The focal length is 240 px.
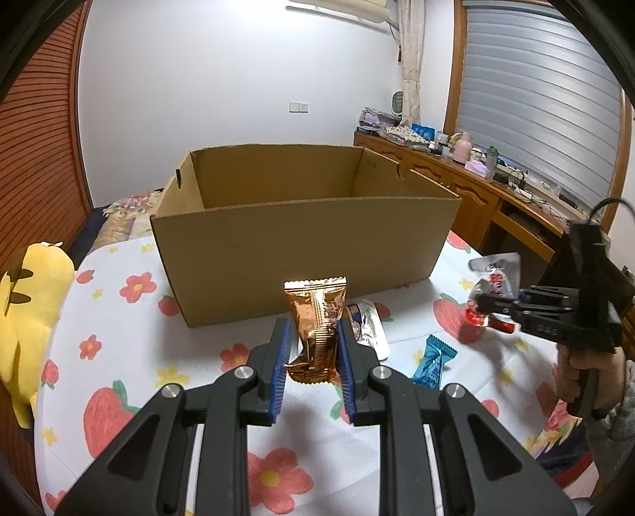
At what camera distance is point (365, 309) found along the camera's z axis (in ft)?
0.787

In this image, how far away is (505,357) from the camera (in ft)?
0.674

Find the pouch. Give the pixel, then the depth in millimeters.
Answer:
(496,270), 224 millimeters

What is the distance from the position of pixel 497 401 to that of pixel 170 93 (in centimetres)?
220.8

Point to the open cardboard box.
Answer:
(302, 246)

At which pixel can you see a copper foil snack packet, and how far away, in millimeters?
(316,302), 127 millimeters

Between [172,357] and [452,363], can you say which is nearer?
[172,357]

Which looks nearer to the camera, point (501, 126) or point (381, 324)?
point (381, 324)

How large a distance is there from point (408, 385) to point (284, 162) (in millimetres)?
373

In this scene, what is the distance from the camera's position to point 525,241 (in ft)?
2.989

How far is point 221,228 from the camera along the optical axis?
0.160 metres

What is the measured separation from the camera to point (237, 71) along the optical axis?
4.535 ft

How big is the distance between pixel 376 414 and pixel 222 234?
148mm

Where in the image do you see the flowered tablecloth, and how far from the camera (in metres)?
(131, 397), 0.140 metres

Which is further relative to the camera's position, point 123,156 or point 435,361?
point 123,156

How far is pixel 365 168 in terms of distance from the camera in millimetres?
401

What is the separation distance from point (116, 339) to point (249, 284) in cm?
16.3

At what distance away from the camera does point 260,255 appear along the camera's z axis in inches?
7.37

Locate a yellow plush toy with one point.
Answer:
(28, 314)

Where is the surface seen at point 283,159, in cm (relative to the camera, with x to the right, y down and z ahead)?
(-5.2, -16.7, 36.6)

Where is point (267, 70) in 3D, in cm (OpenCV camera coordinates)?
(-38.4, -153.6, 146.7)

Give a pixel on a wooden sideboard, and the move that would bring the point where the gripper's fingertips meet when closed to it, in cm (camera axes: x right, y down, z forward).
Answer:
(476, 187), offset (93.0, -47.6, 100.8)

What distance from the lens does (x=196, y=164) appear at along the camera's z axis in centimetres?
31.8
